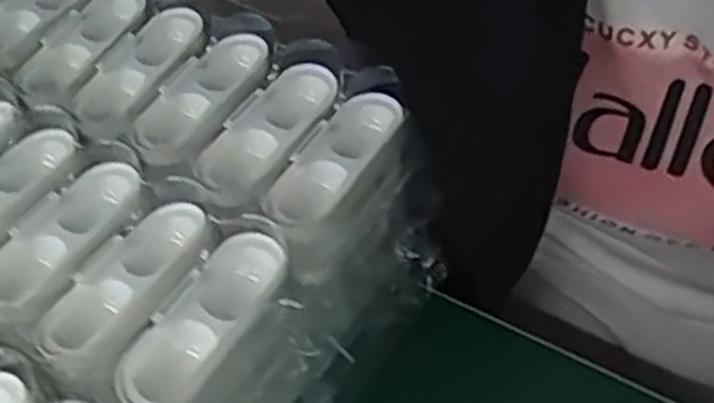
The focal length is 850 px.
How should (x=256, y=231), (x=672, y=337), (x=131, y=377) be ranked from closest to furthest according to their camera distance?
1. (x=131, y=377)
2. (x=256, y=231)
3. (x=672, y=337)

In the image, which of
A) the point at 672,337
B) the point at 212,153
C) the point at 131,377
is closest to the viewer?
the point at 131,377

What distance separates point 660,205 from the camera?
0.31 metres

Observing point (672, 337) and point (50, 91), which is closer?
point (50, 91)

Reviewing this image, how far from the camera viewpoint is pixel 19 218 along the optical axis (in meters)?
0.29

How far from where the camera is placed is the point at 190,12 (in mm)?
350

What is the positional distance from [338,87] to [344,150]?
2.6 centimetres

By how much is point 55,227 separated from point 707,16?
216mm

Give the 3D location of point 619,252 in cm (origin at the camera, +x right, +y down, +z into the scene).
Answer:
(11.7, 2.3, 37.7)

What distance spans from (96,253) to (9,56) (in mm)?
112

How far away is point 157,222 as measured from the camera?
0.954 ft

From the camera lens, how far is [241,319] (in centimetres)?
26.2

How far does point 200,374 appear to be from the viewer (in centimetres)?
25.2

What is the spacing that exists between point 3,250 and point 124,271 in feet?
0.14

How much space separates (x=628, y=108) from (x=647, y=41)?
29 millimetres

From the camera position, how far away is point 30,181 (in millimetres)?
302

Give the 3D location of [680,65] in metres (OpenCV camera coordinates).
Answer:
(0.102, -0.043, 0.266)

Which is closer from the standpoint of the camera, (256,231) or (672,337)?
(256,231)

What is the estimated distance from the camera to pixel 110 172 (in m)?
0.30

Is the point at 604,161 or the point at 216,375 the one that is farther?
the point at 604,161

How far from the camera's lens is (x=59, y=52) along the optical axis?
0.34m

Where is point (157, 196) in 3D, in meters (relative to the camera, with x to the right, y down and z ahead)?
(-0.068, -0.002, 0.295)

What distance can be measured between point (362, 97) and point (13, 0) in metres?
0.16
